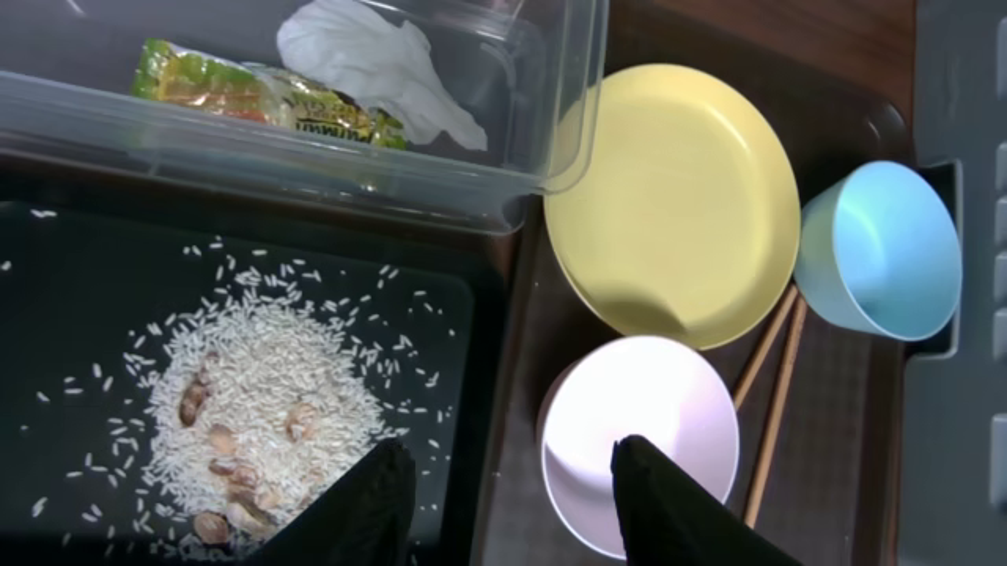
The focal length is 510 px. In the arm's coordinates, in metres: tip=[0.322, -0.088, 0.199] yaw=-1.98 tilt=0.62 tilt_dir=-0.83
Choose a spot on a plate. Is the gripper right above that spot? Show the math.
Plate: at (672, 225)
Where the gripper would land: (403, 377)
Error right in the picture ≈ 0.173 m
Error up in the picture ≈ 0.099 m
Picture right, in the arm's axes = (cos(yaw), sin(yaw)) = (cos(-1.98), sin(-1.98)) = (-0.398, -0.917)
Picture up, in the arm's axes = (-sin(yaw), cos(yaw)) = (0.917, -0.398)
Move = error right × picture right + error up × picture up = 0.173 × (-0.398, -0.917) + 0.099 × (0.917, -0.398) = (0.022, -0.198) m
Goal = tip + move = (0.322, -0.088) + (0.022, -0.198) = (0.344, -0.286) m
Distance to move = √(0.022² + (-0.198)²) = 0.199 m
Lined up (within 0.02 m)? 0.199 ≥ 0.02, so no
